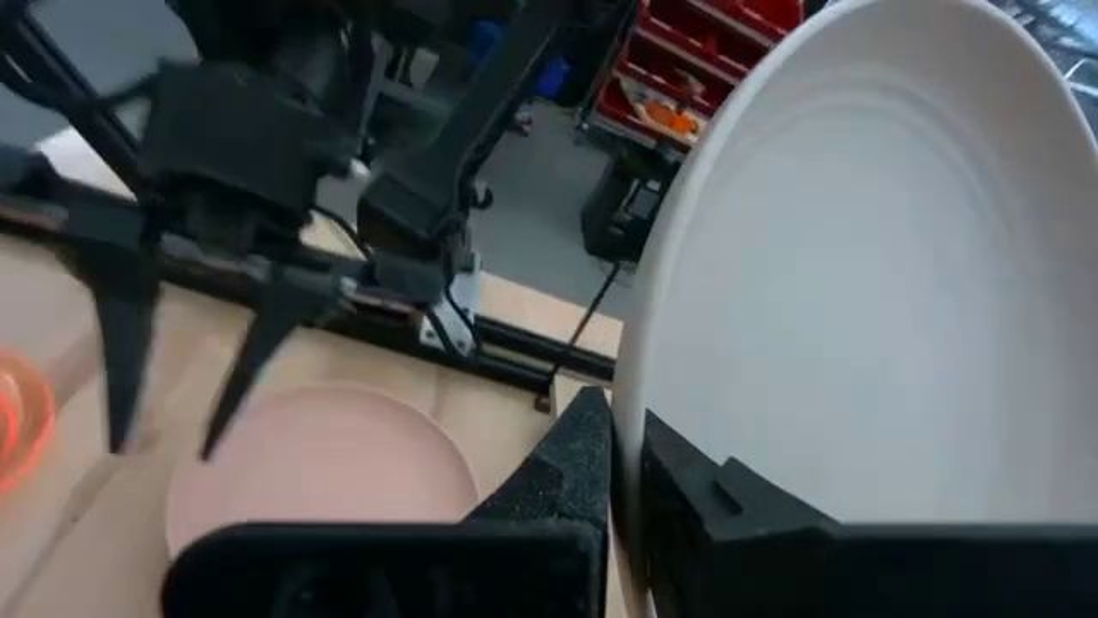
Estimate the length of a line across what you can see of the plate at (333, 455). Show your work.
Actual size: about 18.2 cm
Edge pixels: (172, 479), (455, 445)
Apparent size = sqrt((455 - 172)^2 + (479 - 445)^2) = 285 px
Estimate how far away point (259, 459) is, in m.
0.38
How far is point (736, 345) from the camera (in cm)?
13.4
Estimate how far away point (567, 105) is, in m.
3.98
